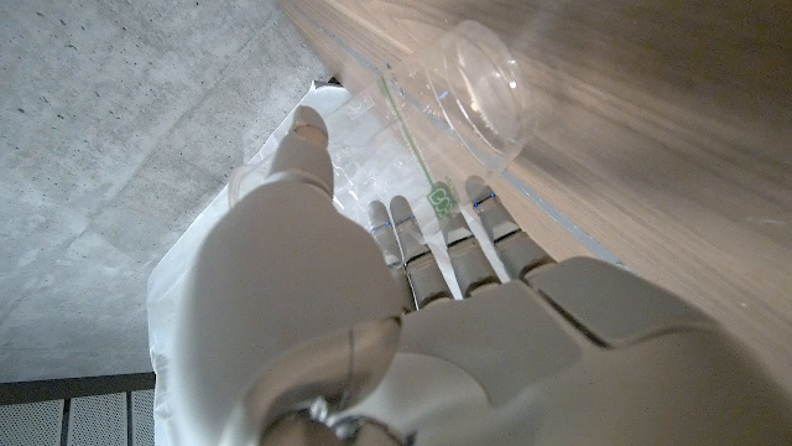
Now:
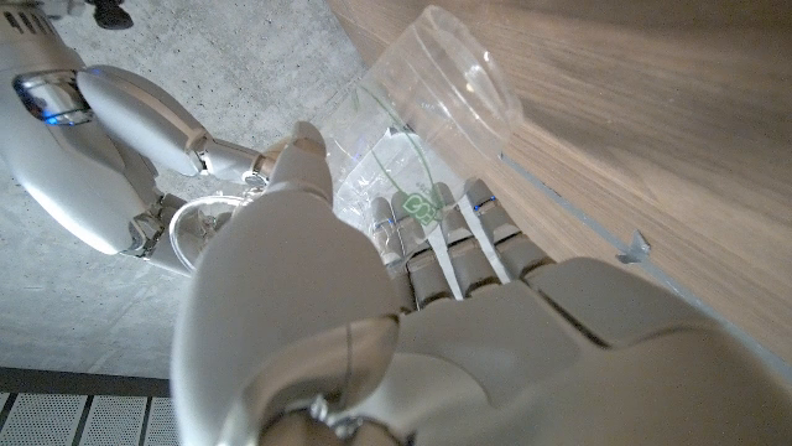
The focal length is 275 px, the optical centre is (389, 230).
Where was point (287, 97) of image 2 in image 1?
[189, 41]
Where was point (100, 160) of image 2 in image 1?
out of view
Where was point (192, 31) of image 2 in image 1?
out of view
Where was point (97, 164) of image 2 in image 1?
out of view
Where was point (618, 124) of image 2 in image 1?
[451, 22]
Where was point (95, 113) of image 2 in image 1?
out of view
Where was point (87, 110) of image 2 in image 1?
out of view
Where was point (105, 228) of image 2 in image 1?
out of view
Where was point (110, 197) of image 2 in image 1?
out of view
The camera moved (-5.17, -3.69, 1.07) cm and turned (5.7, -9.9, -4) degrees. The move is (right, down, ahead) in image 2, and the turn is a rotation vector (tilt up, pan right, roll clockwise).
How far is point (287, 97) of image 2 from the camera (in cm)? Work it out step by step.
Same point in image 1: (189, 41)
Lens distortion: small, but non-square pixels can throw off triangulation
Estimated depth ≈ 81.0 cm
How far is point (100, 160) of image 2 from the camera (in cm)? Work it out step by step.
Same point in image 1: out of view, so can't triangulate
Estimated depth ≈ 16.0 cm
